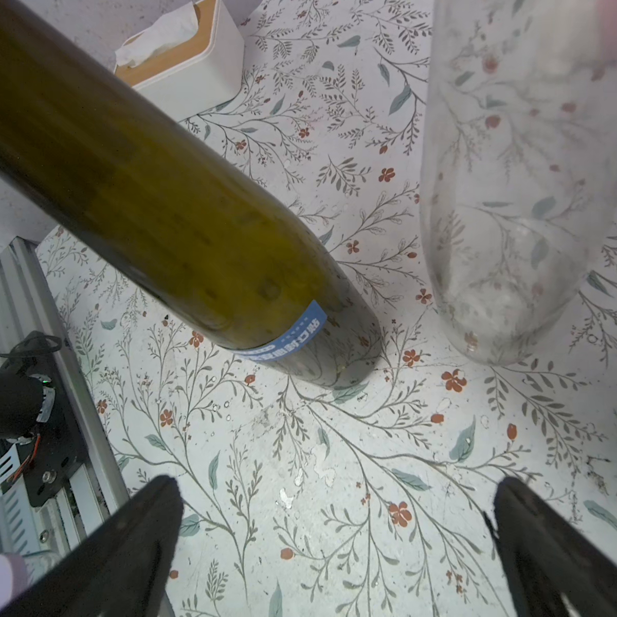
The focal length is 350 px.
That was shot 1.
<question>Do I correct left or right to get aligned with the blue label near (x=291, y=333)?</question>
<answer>left</answer>
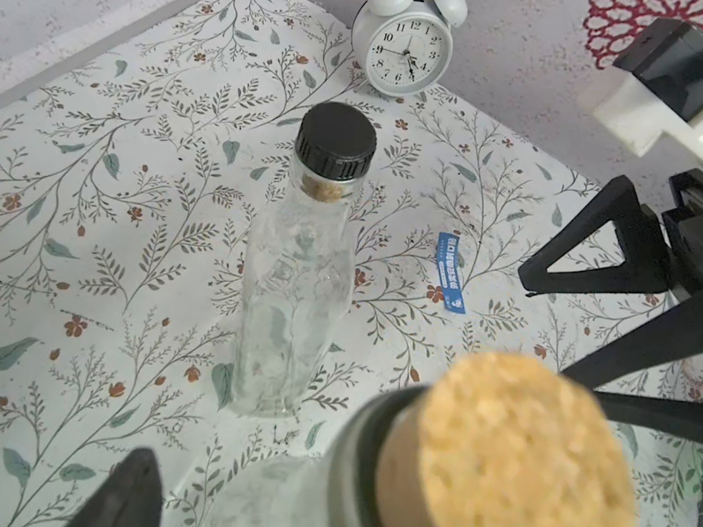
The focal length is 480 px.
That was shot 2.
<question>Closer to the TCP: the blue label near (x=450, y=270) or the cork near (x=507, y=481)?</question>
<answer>the cork</answer>
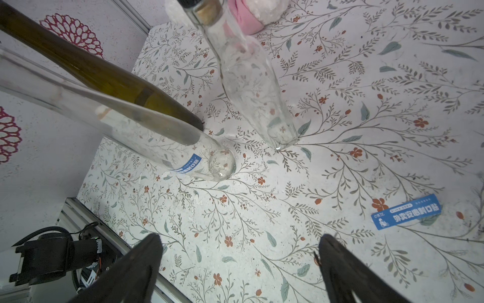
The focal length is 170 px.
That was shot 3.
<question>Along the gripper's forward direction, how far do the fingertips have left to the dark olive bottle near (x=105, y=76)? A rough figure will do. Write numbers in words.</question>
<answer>two hundred twelve millimetres</answer>
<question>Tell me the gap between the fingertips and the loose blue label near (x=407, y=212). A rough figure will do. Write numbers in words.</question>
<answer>two hundred sixty-five millimetres</answer>
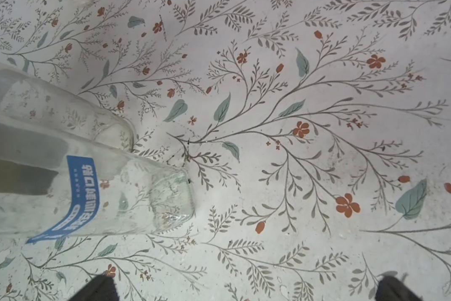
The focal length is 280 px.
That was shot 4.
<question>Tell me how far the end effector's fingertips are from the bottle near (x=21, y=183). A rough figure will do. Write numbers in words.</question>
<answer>one hundred forty-one millimetres</answer>
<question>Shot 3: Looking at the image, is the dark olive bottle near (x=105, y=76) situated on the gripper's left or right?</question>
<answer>left</answer>
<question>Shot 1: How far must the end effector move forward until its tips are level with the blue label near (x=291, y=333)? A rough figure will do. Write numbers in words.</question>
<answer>eighty-two millimetres</answer>
